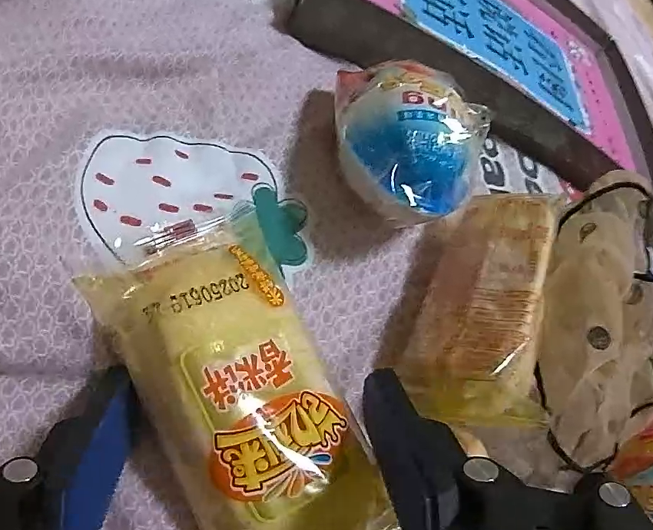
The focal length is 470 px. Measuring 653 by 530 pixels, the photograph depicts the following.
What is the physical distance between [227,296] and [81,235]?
4.9cm

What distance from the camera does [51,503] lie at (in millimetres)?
62

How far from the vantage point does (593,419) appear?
134mm

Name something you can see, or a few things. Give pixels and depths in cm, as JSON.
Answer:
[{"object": "yellow snack packet", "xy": [241, 381], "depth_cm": 9.9}]

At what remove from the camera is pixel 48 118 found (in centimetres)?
12.4

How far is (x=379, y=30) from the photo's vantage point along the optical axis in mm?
206

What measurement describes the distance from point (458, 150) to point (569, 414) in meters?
0.091

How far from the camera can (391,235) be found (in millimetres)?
173

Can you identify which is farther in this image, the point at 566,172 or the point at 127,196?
the point at 566,172

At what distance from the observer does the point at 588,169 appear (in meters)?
0.257

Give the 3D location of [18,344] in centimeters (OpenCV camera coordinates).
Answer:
(-7.6, 2.1, 9.9)

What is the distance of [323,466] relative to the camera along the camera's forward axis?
9.9 centimetres

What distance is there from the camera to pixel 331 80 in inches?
7.95

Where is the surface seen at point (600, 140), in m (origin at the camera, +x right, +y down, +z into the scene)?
(0.214, -0.092, 0.313)

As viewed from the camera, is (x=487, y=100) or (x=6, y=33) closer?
(x=6, y=33)

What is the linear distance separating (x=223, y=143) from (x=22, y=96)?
71 mm

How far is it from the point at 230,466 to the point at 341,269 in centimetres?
8.1

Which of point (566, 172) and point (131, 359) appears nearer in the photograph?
point (131, 359)
